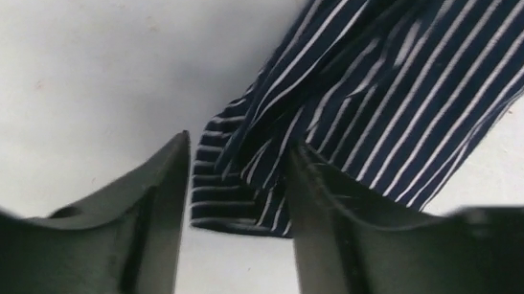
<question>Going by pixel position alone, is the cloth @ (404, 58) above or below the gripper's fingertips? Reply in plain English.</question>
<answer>The cloth @ (404, 58) appears above the gripper's fingertips in the image.</answer>
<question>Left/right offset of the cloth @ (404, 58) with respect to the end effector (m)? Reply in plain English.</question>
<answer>Lining my fingers up with the cloth @ (404, 58) takes a sideways move of 0.059 m to the right.</answer>
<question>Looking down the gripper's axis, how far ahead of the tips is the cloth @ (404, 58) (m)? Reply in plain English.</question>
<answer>In the pointing direction, the distance still to close between the jaws and the cloth @ (404, 58) is 0.012 m.</answer>
